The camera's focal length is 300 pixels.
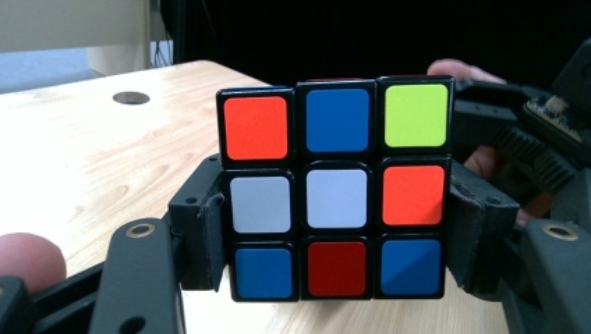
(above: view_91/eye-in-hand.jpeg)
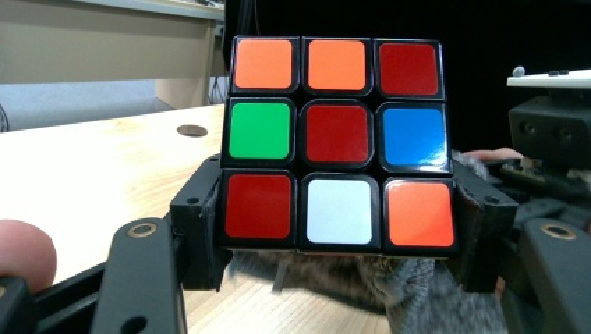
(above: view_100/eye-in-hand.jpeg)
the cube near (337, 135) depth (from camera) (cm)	8
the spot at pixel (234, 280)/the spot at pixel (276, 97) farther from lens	spot at pixel (234, 280)
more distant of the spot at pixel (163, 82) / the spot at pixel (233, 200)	spot at pixel (163, 82)
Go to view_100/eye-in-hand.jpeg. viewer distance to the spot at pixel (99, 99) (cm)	190
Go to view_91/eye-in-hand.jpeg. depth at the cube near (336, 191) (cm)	8
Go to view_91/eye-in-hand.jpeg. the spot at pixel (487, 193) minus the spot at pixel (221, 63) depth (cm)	-139
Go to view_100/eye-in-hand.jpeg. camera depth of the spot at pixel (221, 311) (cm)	24
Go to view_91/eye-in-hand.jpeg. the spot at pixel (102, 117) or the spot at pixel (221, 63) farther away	spot at pixel (221, 63)
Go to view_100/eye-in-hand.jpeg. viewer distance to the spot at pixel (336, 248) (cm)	7
